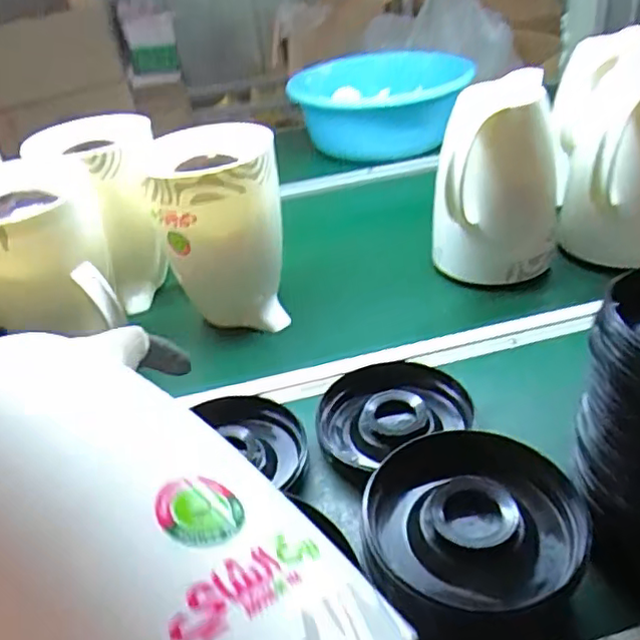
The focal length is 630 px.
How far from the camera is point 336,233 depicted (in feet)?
3.787

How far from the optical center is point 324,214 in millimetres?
1153

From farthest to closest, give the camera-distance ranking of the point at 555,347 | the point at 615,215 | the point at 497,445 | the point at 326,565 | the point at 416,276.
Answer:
the point at 416,276 > the point at 615,215 > the point at 555,347 > the point at 497,445 > the point at 326,565

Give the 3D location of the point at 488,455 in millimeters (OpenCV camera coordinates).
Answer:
(137, 110, 509)

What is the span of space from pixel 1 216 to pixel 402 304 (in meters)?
0.666

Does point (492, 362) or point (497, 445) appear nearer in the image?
point (497, 445)

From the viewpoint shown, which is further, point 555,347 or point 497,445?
point 555,347

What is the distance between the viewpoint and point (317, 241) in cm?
113.6

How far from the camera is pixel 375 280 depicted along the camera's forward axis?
1.147 m

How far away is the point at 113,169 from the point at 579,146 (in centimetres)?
62.3

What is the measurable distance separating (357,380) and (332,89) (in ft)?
2.851

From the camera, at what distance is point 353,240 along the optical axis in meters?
1.156

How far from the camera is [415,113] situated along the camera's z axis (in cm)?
117.0

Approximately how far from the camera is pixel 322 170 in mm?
1231

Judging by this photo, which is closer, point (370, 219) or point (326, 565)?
point (326, 565)

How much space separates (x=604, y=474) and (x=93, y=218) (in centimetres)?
66.1

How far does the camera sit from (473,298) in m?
0.840

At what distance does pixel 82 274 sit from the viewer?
2.214 ft

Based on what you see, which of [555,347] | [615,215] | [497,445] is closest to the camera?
[497,445]

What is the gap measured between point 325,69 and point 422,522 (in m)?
1.079

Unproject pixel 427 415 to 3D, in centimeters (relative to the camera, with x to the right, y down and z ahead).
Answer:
(10.7, 9.5, 61.9)

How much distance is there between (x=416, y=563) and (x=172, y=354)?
22.7 cm

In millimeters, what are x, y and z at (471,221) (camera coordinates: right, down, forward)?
(192, -125, 792)
